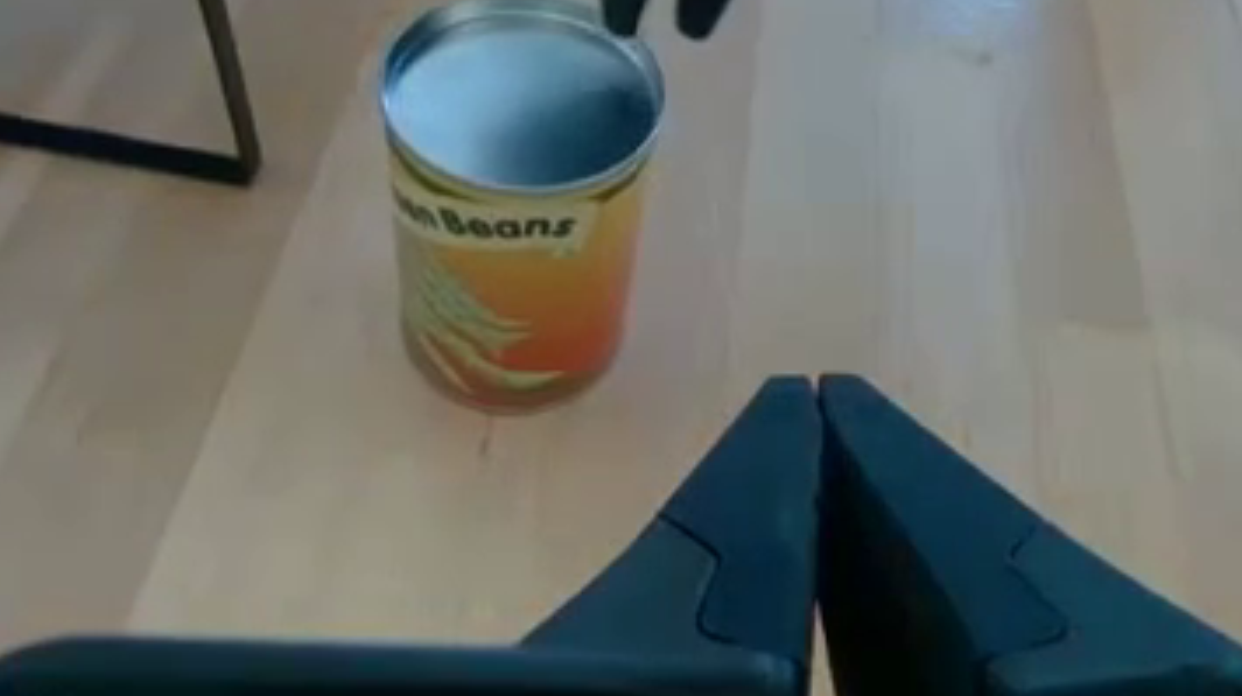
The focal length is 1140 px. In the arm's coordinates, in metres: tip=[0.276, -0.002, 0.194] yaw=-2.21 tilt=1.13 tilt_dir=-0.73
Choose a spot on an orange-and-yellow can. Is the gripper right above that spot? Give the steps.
Orange-and-yellow can: pixel (519, 236)
Spot straight below the gripper: below the image
Gap right in the image: about -0.035 m
Gap up in the image: about 0.123 m
Image right, in the arm's axes = (cos(yaw), sin(yaw)) = (cos(-2.21), sin(-2.21)) = (-0.597, -0.803)
Image up, in the arm's axes = (-sin(yaw), cos(yaw)) = (0.803, -0.597)
Move = gap right * image right + gap up * image up = -0.035 * (-0.597, -0.803) + 0.123 * (0.803, -0.597) = (0.120, -0.045) m
Goal = tip + move = (0.276, -0.002) + (0.120, -0.045) = (0.396, -0.047) m
Length of the move = sqrt(0.120^2 + (-0.045)^2) = 0.128 m
Lined up (within 0.02 m)? 0.128 >= 0.02, so no
